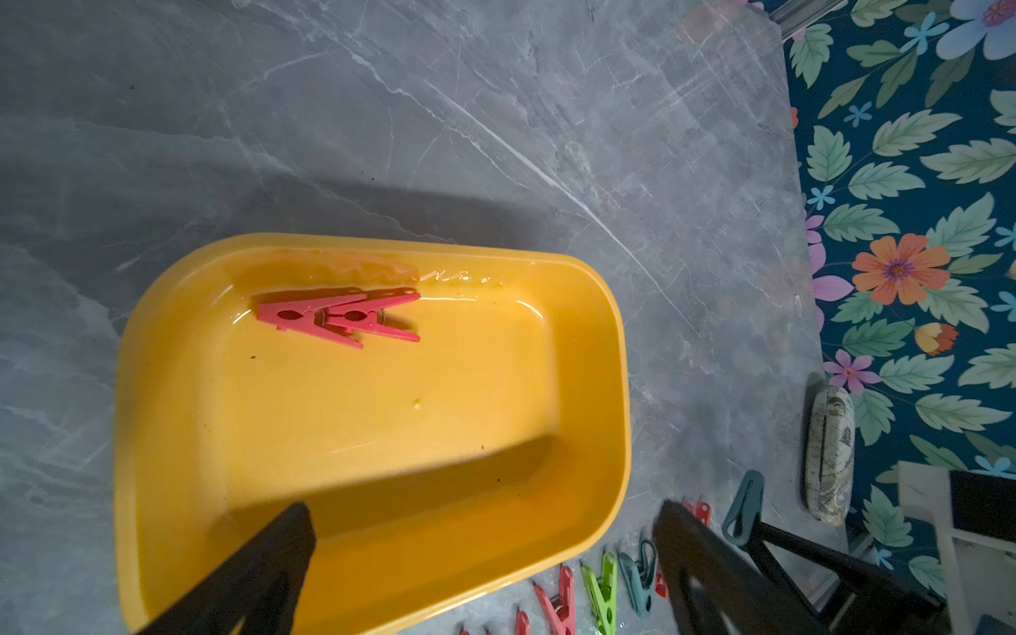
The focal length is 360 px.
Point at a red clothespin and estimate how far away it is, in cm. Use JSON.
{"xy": [351, 314], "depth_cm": 20.7}
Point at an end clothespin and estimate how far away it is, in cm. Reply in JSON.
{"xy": [601, 587], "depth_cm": 28.8}
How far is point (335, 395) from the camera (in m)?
0.208
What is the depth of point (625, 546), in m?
0.306
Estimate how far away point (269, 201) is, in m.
0.203
